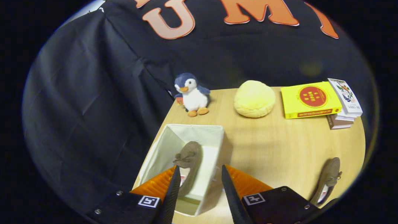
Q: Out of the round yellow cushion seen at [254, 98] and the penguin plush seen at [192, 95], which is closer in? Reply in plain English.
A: Of the penguin plush seen at [192, 95] and the round yellow cushion seen at [254, 98], the one nearer the lens is the round yellow cushion.
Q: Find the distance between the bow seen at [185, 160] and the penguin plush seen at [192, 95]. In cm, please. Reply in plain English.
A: The bow seen at [185, 160] and the penguin plush seen at [192, 95] sit about 31.1 centimetres from each other.
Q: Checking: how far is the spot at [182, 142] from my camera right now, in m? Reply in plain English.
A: From where the picture was taken, the spot at [182, 142] is about 0.440 metres away.
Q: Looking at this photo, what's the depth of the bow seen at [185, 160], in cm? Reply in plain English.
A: Relative to the camera, the bow seen at [185, 160] sits at a depth of 39.0 centimetres.
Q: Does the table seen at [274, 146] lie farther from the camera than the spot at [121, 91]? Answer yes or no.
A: no
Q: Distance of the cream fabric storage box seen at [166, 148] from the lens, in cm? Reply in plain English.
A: The z-distance from the camera to the cream fabric storage box seen at [166, 148] is 36.7 centimetres.
